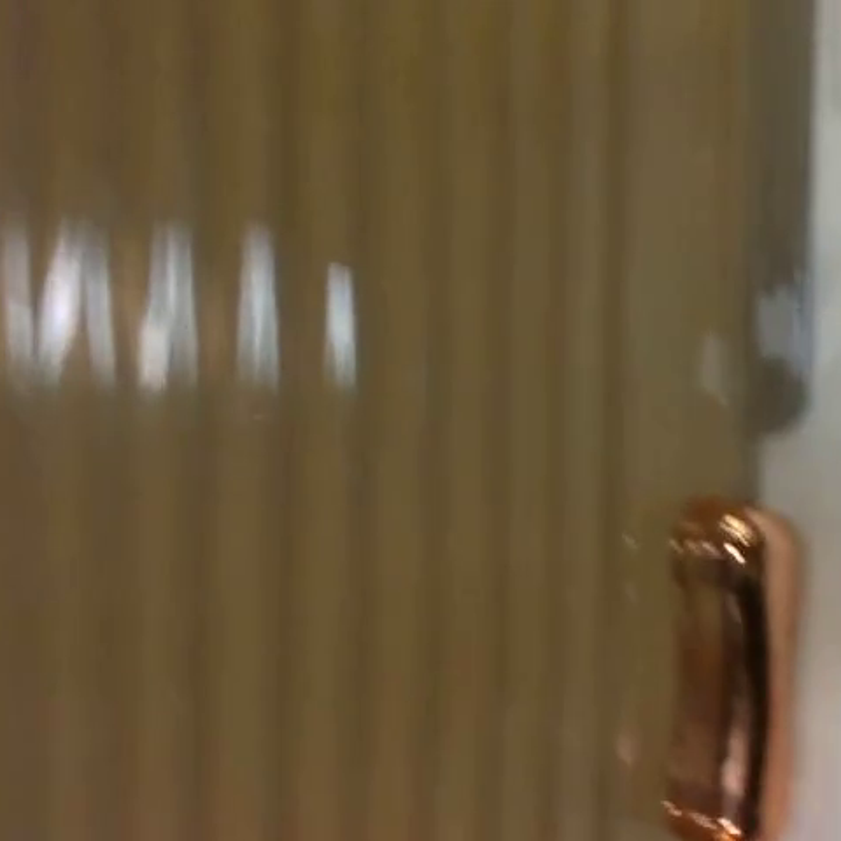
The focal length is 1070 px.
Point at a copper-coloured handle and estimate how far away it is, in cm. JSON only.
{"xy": [713, 771], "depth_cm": 15.1}
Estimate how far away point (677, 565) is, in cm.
15.1
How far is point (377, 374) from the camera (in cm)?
13.3
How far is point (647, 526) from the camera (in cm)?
14.9
